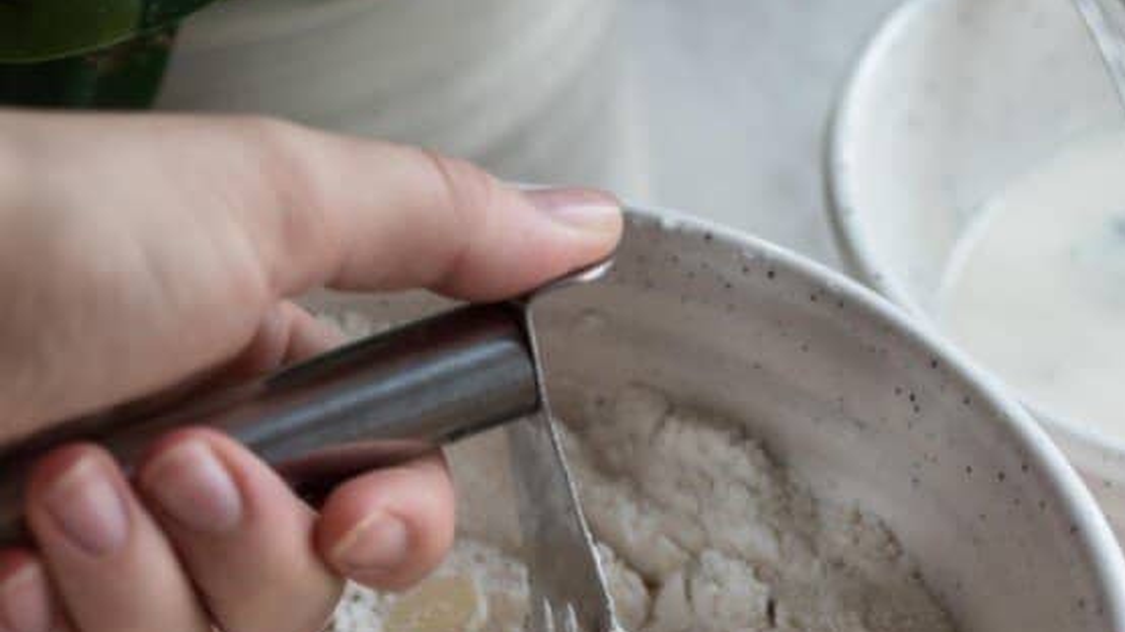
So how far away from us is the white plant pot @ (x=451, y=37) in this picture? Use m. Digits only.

0.938

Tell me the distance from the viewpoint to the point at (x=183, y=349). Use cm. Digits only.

77.2

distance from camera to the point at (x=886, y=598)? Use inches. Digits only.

32.9

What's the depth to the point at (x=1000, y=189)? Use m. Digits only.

1.056

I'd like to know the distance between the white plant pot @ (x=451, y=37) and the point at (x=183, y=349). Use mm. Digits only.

200

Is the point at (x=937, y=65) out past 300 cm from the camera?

No

